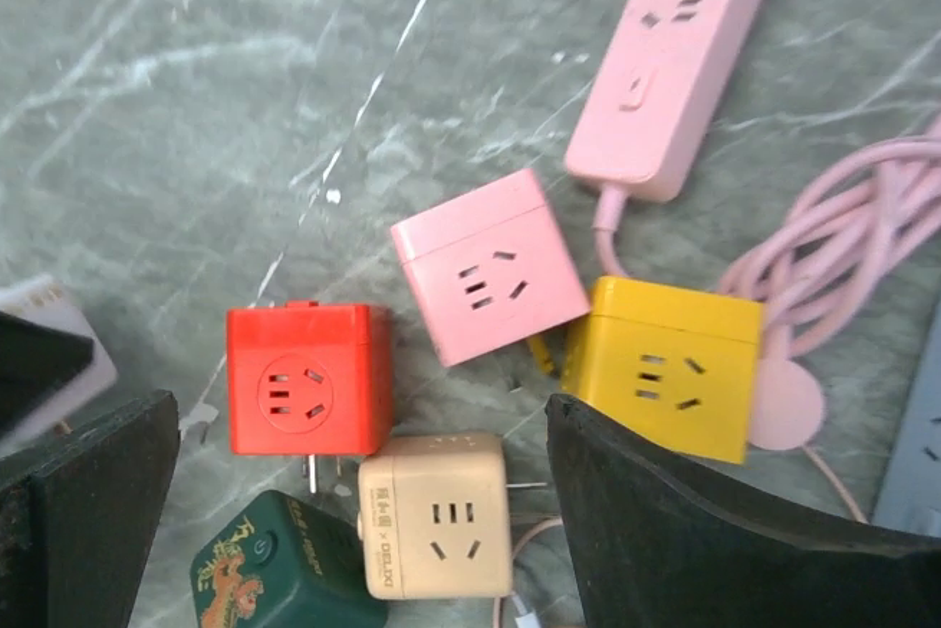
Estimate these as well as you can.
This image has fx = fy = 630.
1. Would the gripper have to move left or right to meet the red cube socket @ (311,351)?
Left
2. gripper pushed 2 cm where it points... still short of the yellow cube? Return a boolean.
True
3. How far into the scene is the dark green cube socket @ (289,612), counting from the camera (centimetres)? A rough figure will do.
~23 cm
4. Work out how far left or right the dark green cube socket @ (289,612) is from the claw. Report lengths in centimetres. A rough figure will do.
3 cm to the left
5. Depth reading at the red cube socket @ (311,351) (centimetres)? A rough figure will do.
~24 cm
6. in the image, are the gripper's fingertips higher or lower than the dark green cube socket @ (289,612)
Higher
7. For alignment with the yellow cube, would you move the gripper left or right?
Right
